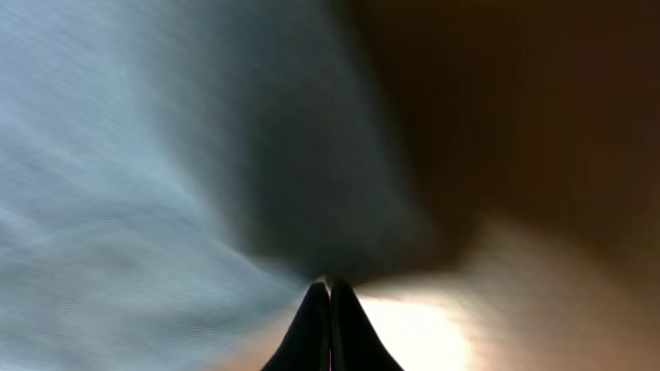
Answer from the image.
Weighing the spot at column 326, row 320 against the spot at column 383, row 319 for camera distance, the nearer is the spot at column 326, row 320.
Seen from the camera, the spot at column 601, row 277 lies at a depth of 83 millimetres.
The spot at column 408, row 93 has a depth from the camera of 83 millimetres.
Along the camera's viewing axis, the spot at column 507, row 300 is 92 millimetres out.
The spot at column 315, row 310 sits 75 millimetres from the camera.
